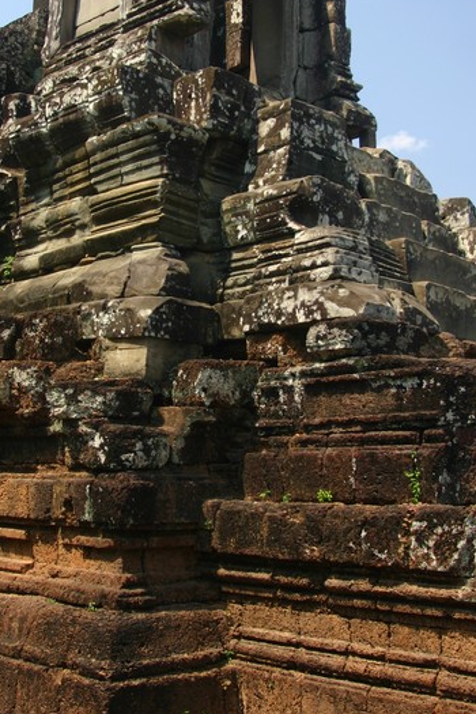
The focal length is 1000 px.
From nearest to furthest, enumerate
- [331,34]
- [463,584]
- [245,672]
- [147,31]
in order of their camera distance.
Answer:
[463,584] < [245,672] < [147,31] < [331,34]

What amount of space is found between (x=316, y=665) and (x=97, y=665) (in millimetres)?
1133

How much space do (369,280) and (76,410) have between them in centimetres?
195

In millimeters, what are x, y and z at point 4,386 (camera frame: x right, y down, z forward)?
(-1542, 197, 6610)

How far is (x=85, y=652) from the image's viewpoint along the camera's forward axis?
17.6 ft

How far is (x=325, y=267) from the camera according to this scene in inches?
242

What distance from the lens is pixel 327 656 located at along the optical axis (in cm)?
536

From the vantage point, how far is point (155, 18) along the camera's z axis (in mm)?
8012

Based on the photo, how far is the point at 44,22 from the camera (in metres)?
10.1

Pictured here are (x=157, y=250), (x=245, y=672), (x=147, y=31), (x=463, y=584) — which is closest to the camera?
(x=463, y=584)

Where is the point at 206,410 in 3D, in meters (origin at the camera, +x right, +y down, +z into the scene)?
(-0.19, 0.32, 6.13)

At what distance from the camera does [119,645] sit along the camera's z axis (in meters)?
5.31

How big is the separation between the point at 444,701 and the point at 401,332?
6.49 feet

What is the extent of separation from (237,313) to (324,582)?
189 centimetres

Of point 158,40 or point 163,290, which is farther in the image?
point 158,40

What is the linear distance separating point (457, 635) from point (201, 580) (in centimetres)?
169

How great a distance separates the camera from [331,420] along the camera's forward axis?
18.7 ft

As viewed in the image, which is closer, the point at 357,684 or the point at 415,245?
the point at 357,684

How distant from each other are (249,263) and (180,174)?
786mm

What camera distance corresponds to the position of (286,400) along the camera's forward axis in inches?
236

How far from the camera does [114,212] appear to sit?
7029 millimetres

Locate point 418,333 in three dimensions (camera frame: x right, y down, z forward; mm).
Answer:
(1050, -138, 5902)

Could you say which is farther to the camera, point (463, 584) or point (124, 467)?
point (124, 467)
